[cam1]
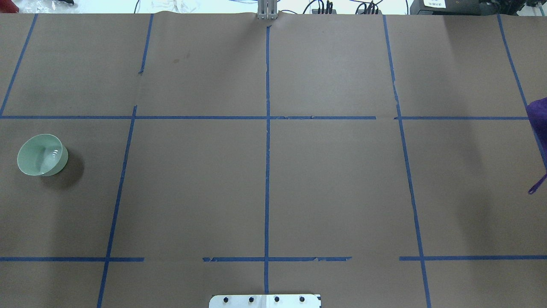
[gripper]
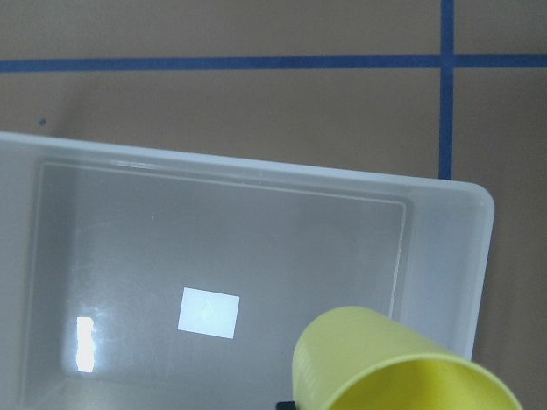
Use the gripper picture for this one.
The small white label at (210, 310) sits 0.32 m from the camera.
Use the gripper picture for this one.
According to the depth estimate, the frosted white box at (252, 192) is 0.31 m from the camera.
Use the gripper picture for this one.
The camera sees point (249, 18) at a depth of 0.31 m.
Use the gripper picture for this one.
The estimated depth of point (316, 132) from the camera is 0.31 m.
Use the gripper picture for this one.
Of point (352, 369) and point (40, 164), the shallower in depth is point (352, 369).
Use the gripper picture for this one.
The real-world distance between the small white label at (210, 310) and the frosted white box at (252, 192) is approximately 0.10 m.
